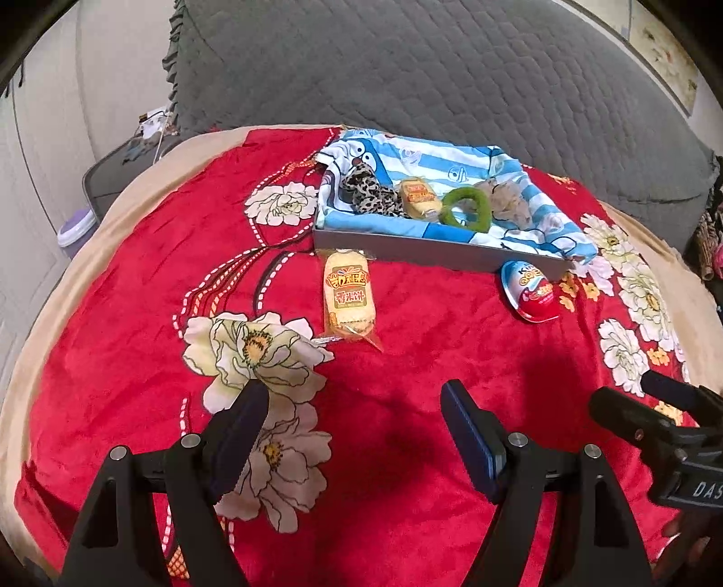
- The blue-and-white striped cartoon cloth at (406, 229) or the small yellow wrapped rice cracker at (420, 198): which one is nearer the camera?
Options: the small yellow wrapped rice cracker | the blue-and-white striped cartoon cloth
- the blue-and-white striped cartoon cloth
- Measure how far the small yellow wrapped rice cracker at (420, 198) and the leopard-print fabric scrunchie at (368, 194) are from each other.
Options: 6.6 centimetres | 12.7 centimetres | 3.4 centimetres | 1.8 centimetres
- 6.6 centimetres
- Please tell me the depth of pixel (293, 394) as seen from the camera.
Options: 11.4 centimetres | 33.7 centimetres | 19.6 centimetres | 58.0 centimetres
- 19.6 centimetres
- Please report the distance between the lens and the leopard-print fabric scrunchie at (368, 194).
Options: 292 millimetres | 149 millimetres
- 292 millimetres
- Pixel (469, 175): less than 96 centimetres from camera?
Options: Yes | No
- Yes
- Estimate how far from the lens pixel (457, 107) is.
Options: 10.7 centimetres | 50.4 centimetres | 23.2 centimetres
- 50.4 centimetres
